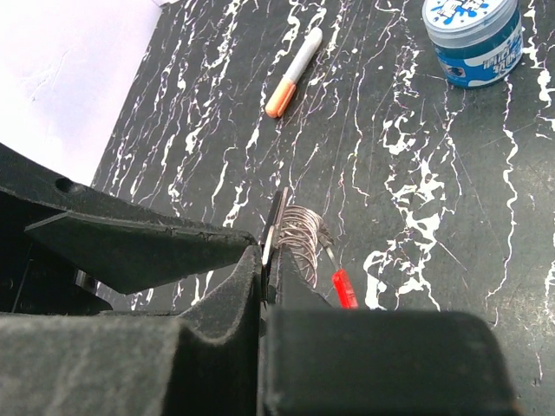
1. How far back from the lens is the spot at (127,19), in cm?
78.1 cm
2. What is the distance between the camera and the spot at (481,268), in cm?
26.4 cm
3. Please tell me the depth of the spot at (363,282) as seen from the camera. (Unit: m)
0.313 m
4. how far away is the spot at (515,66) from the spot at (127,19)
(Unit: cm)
74.8 cm
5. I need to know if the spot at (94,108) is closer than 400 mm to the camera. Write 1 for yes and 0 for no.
0
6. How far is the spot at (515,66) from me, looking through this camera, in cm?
30.2 cm
